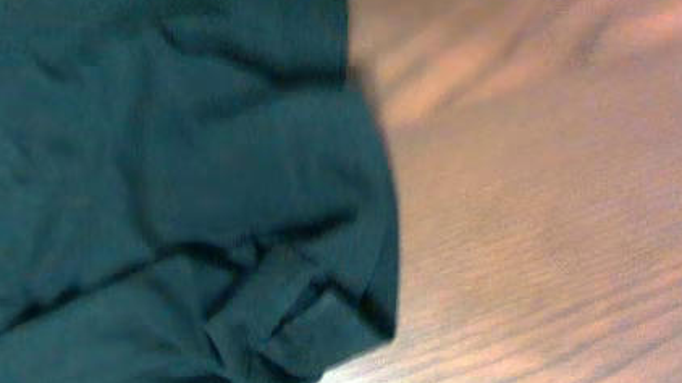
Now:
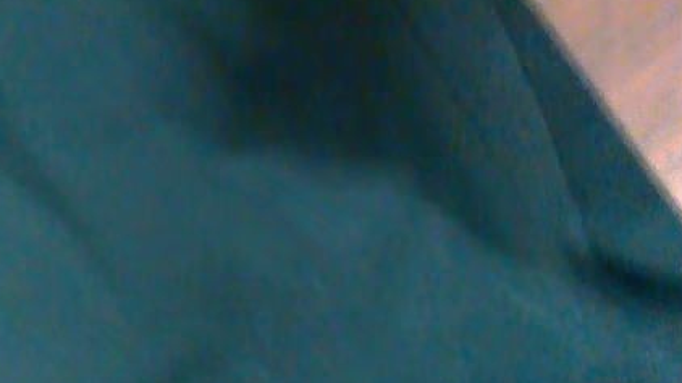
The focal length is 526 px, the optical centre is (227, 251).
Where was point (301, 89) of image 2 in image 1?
[341, 266]
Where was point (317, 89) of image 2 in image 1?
[349, 269]
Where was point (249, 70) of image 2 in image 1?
[319, 247]
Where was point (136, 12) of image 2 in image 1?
[270, 195]
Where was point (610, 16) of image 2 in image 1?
[480, 289]
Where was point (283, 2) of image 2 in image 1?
[347, 224]
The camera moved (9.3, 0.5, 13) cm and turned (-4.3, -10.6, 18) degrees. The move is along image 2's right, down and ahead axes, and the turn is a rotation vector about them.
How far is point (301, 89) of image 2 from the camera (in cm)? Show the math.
In image 1: (341, 266)
Lens distortion: small
Corrected for the turn = (341, 266) rotated by (4.3, 10.6, -18) degrees = (440, 173)
Parallax in x = 440 - 301 = 139 px
Pixels from centre = 440 - 227 = 213 px
Depth = (focal length * move right - pixels from centre * move ahead) / parallax = (526 * 9.3 - 213 * 13) / 139 = (4891.8 - 2769) / 139 = 2122.8 / 139 = 15.3 cm
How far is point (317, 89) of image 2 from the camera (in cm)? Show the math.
In image 1: (349, 269)
Lens distortion: small
Corrected for the turn = (349, 269) rotated by (4.3, 10.6, -18) degrees = (450, 173)
Parallax in x = 450 - 317 = 133 px
Pixels from centre = 450 - 227 = 223 px
Depth = (focal length * move right - pixels from centre * move ahead) / parallax = (526 * 9.3 - 223 * 13) / 133 = (4891.8 - 2899) / 133 = 1992.8 / 133 = 15.0 cm
